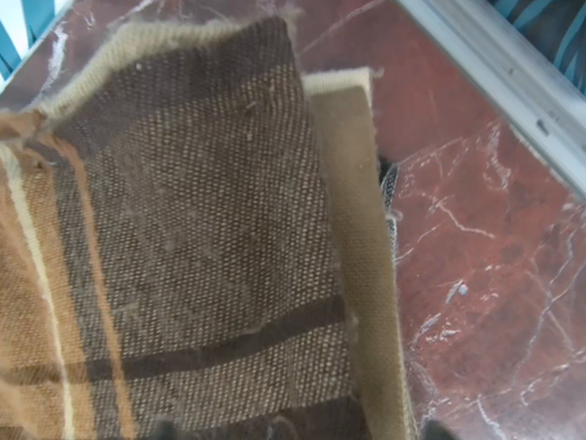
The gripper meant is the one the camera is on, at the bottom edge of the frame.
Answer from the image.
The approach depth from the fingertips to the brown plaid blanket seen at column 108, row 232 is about six centimetres.
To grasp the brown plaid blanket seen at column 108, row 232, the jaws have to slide left.
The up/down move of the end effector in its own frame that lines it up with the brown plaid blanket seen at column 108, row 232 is four centimetres up.
